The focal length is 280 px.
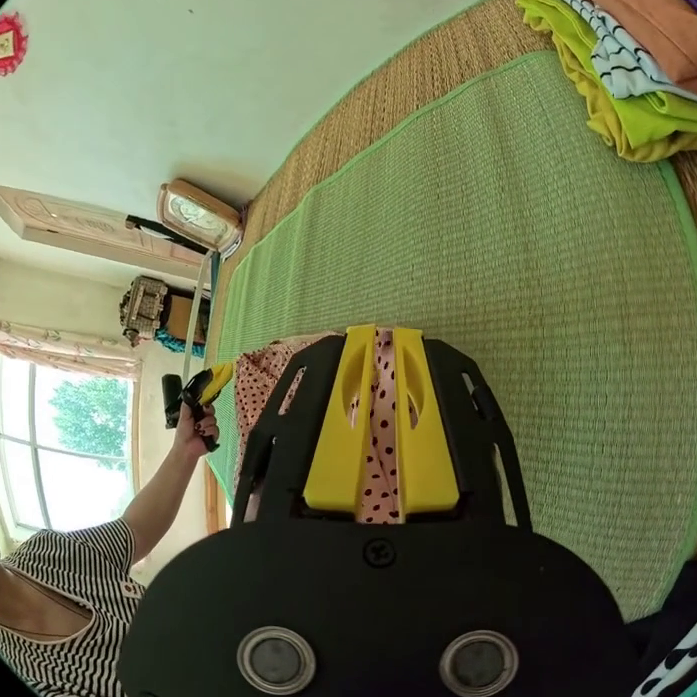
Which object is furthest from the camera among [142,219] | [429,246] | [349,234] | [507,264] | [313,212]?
[142,219]

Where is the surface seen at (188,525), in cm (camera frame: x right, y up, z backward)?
(-200.6, -214.4, -277.3)

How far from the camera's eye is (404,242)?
0.276 meters

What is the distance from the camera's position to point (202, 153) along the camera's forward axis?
26.68 inches

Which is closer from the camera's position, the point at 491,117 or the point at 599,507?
the point at 599,507

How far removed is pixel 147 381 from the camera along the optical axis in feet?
8.801

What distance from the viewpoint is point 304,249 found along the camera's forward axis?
0.473 metres

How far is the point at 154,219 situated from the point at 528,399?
60.86 inches

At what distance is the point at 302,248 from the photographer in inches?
18.88

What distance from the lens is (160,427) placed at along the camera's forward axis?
278.4 centimetres

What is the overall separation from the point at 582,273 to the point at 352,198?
1.094ft

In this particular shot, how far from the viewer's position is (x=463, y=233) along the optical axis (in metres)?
0.220

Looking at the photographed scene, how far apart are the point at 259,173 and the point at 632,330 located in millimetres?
976

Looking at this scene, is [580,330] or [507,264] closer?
[580,330]

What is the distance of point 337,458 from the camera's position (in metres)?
0.070

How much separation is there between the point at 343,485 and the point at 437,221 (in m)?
0.251

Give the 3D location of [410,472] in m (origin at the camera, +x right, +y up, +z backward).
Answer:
(0.015, -0.031, -0.066)

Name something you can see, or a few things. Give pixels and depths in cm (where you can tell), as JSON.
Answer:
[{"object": "green mat", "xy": [518, 269], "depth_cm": 17.4}, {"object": "pink shirt", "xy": [382, 439]}]
